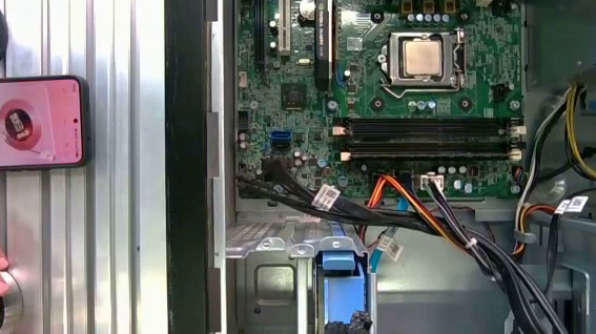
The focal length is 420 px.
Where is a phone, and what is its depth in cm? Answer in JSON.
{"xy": [36, 123], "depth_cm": 35.4}
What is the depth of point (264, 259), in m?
0.368
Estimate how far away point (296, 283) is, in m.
0.224
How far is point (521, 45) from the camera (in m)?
0.356
